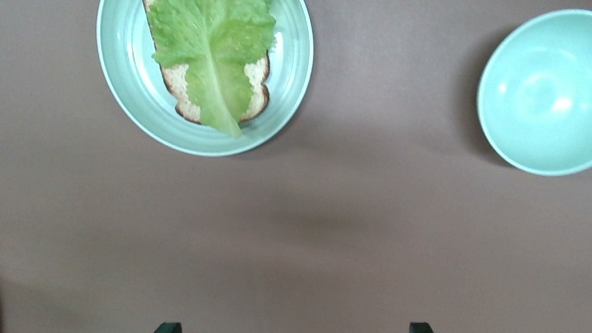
Q: how to center the jaws on the plate at [124, 41]? left or right, up or down, how much
A: 17.5 cm to the left and 18.0 cm up
Q: how to center the jaws on the green bowl at [557, 93]? left or right, up or down, how much
A: 23.1 cm to the right and 13.0 cm up
Q: how to center the jaws on the lettuce leaf at [213, 22]? left or right, up or down, how much
A: 8.4 cm to the left and 18.9 cm up
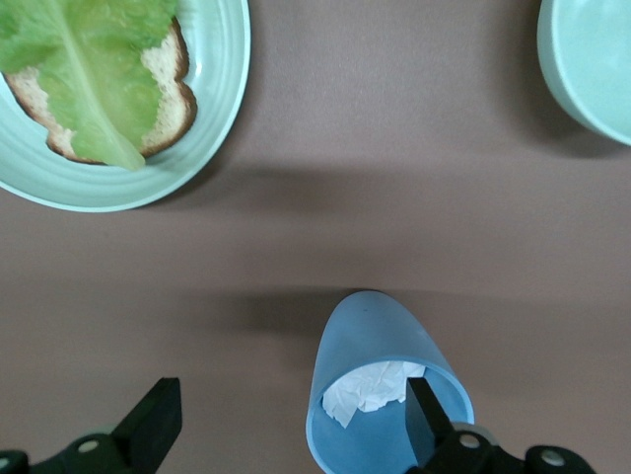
Q: how to center the jaws on the green bowl at [584, 37]? left or right, up or down, how much
A: 16.0 cm to the right and 17.2 cm up
Q: how to center the jaws on the plate at [215, 27]? left or right, up or down, how much
A: 4.9 cm to the left and 17.9 cm up
Q: how to center the jaws on the blue cup at [369, 330]? left or right, up or down, how much
A: 3.7 cm to the right and 1.2 cm up
